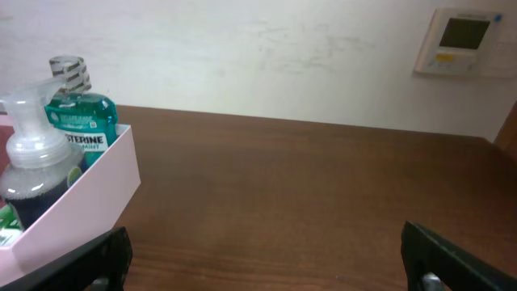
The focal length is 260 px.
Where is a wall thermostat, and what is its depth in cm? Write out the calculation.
Position in the image: (464, 29)
Opposite edges: (425, 39), (493, 45)
Size in pixels = sqrt((493 - 425)^2 + (45 - 39)^2) = 68 px
Physical size: about 13.8 cm
Distance from the camera = focal length * physical size / size in pixels = 260 * 13.8 / 68 = 52.8 cm
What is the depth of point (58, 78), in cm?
26.7
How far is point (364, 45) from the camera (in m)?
0.544
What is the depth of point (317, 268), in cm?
28.3
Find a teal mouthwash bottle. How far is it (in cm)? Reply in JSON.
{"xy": [81, 110], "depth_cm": 28.7}
